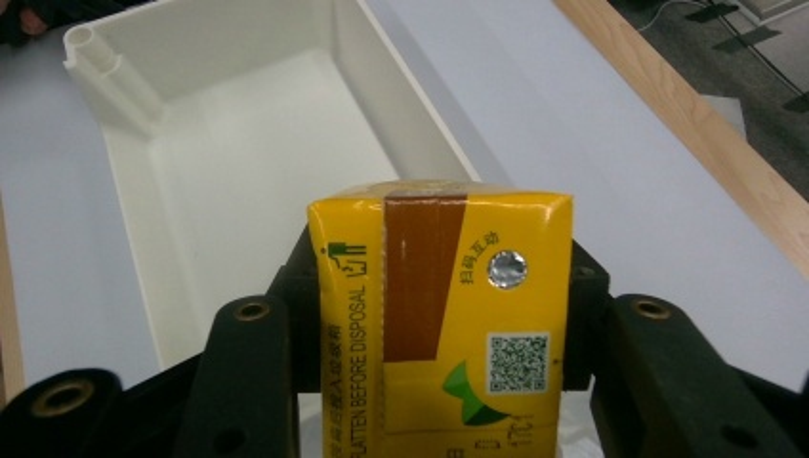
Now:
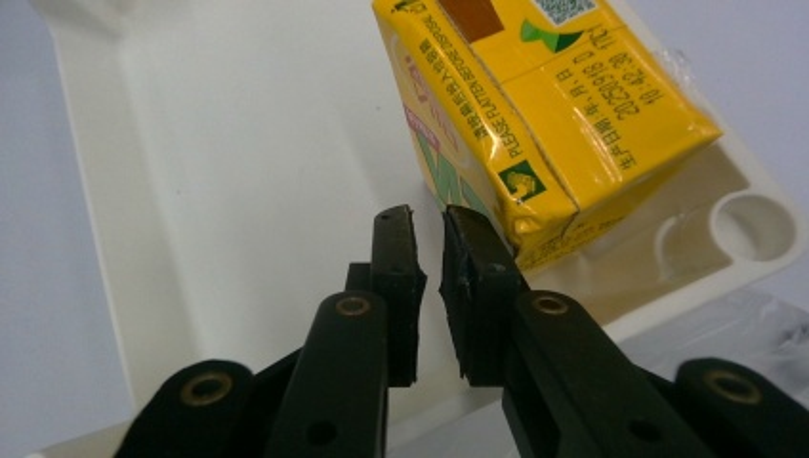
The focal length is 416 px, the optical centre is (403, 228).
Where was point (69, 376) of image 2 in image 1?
hidden
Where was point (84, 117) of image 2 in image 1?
[130, 198]
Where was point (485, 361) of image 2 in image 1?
on the gripper
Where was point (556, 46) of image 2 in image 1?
moved
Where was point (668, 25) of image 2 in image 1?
[521, 162]
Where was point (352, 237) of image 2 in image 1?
hidden
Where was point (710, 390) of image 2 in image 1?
on the gripper
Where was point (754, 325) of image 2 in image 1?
hidden
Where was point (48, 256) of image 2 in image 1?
[83, 300]
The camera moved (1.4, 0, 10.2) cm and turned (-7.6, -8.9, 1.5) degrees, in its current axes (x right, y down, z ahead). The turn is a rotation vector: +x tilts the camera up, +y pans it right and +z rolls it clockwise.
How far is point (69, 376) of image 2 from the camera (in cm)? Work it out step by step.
Match in image 1: hidden, so can't triangulate
Depth by eye ~ 19.6 cm
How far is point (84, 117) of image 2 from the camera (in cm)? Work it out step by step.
Match in image 1: (130, 198)
Lens distortion: small
With the camera's turn undone = (130, 198) rotated by (7.6, 8.9, -1.5) degrees = (210, 152)
Parallax in x = 210 - 84 = 126 px
Pixels from centre = 210 - 403 = -193 px
Depth = (focal length * move right - pixels from centre * move ahead) / parallax = (416 * 1.4 - (-193) * 10.2) / 126 = (582.4 - (-1968.6)) / 126 = 2551 / 126 = 20.2 cm
